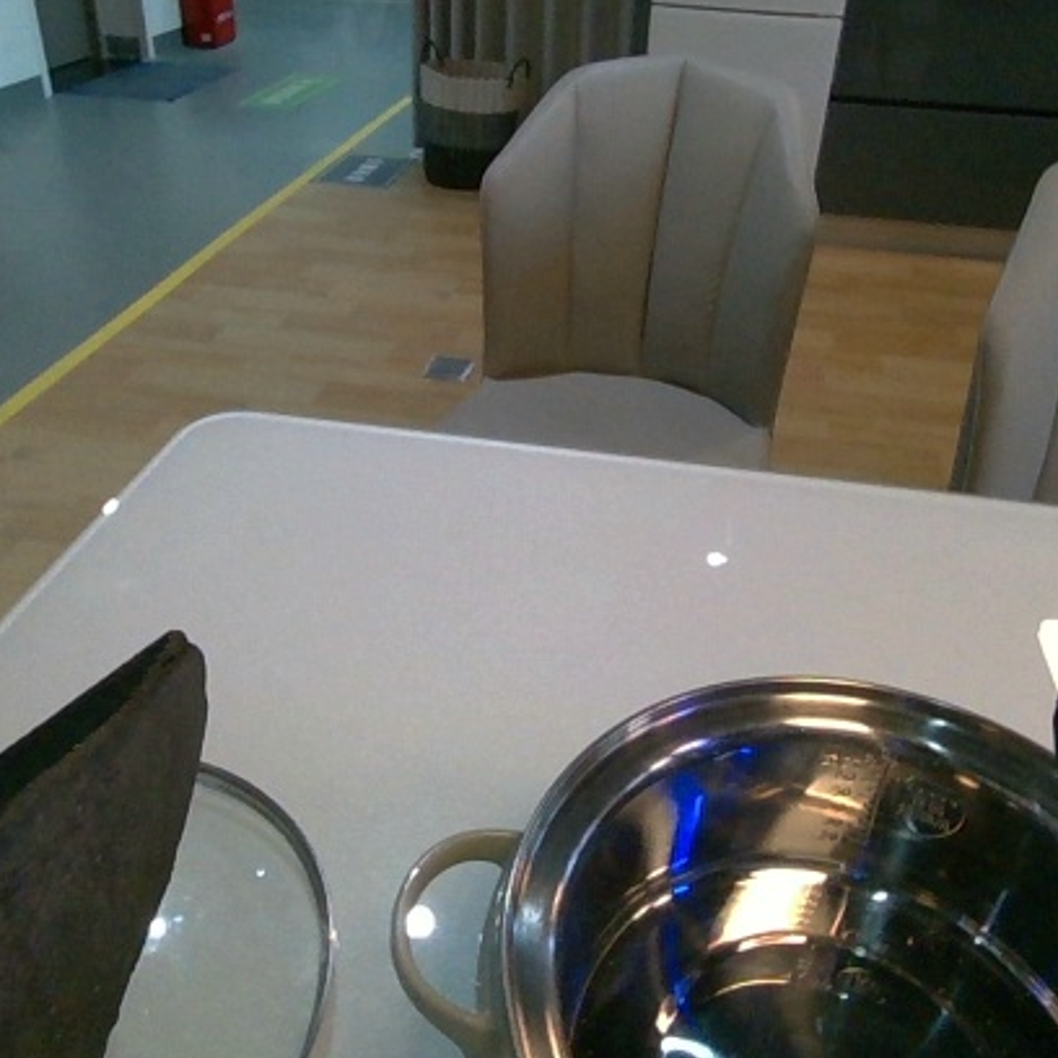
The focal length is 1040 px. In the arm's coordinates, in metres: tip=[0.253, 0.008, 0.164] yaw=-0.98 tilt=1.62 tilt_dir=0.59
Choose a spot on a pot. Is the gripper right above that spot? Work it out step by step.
Pot: at (820, 719)
Where the gripper would land: below the image
Offset right in the image ~ 0.107 m
Offset up in the image ~ 0.219 m
Image right, in the arm's axes = (cos(yaw), sin(yaw)) = (cos(-0.98), sin(-0.98)) = (0.557, -0.830)
Image up, in the arm's axes = (-sin(yaw), cos(yaw)) = (0.830, 0.557)
Move = offset right * image right + offset up * image up = 0.107 * (0.557, -0.830) + 0.219 * (0.830, 0.557) = (0.241, 0.033) m
Target = tip + move = (0.253, 0.008) + (0.241, 0.033) = (0.494, 0.041) m
Length of the move = sqrt(0.241**2 + 0.033**2) = 0.243 m
Lined up (within 0.02 m)? 0.243 >= 0.02, so no
